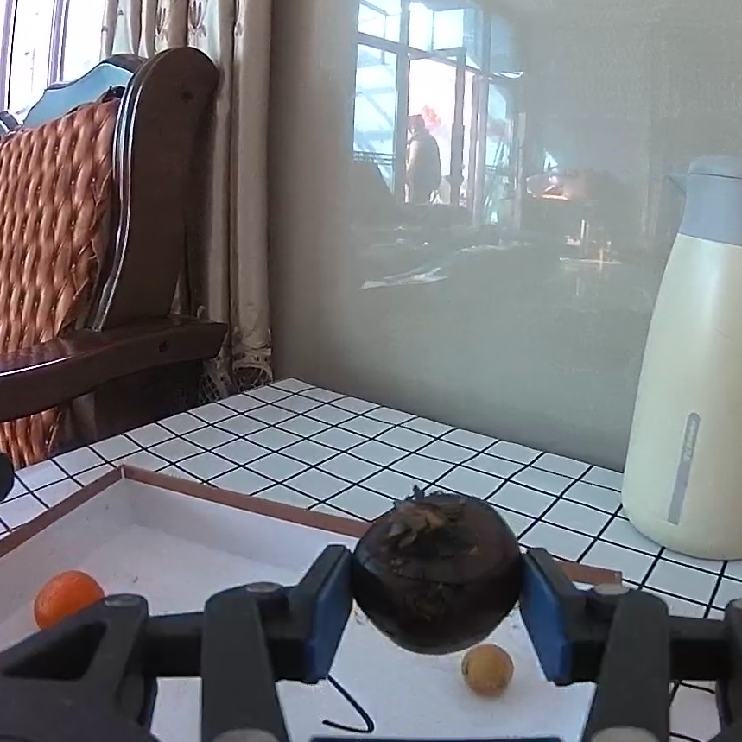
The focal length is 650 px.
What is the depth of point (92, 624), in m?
0.079
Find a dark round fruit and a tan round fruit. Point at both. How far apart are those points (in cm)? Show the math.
Dark round fruit: at (438, 573), depth ≈ 13.2 cm
Tan round fruit: at (485, 670), depth ≈ 29.3 cm
Offset across the image ≈ 9.4 cm
Depth offset = 29.3 − 13.2 = 16.1 cm
Straight-line distance = √(offset across the image² + depth offset²) = √(9.4² + 16.1²) = 18.6 cm
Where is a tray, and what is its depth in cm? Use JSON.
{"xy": [212, 515], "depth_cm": 39.8}
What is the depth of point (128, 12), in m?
0.718
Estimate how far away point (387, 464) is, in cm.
55.9
